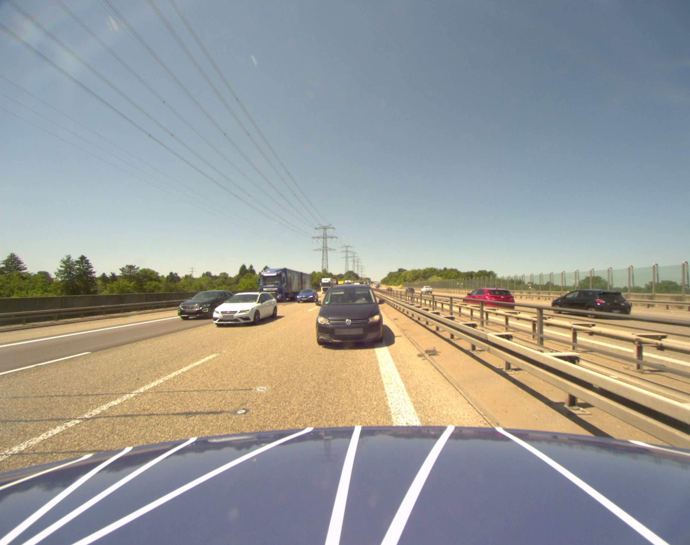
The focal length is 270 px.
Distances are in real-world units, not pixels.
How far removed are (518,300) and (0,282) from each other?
126716mm

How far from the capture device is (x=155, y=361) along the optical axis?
675 cm

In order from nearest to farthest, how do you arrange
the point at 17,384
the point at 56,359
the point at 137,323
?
the point at 17,384, the point at 56,359, the point at 137,323

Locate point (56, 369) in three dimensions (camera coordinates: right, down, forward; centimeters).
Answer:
(-644, 219, 637)

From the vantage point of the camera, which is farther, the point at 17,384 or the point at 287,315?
the point at 287,315

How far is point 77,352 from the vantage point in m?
8.13

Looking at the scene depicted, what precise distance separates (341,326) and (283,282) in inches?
975

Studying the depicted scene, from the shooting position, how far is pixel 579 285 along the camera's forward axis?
28767 millimetres

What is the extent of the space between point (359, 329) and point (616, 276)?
30620 mm

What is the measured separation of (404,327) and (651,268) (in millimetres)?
25458

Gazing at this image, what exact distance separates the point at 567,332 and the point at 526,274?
40.0m

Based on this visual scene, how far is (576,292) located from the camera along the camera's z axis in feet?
95.0

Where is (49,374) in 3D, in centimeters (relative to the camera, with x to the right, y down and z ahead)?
(-620, 217, 599)

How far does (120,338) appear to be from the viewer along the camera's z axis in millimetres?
10463

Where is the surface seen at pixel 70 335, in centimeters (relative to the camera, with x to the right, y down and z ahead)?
(-1114, 260, 1163)

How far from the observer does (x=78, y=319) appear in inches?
648

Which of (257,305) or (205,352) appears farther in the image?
(257,305)

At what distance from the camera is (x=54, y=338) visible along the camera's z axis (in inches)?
434

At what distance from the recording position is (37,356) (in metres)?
7.88

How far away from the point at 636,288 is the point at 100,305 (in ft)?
136

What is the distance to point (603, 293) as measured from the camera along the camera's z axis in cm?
2566

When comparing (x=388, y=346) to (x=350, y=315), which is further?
(x=388, y=346)

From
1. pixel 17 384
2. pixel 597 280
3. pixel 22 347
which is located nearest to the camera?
pixel 17 384
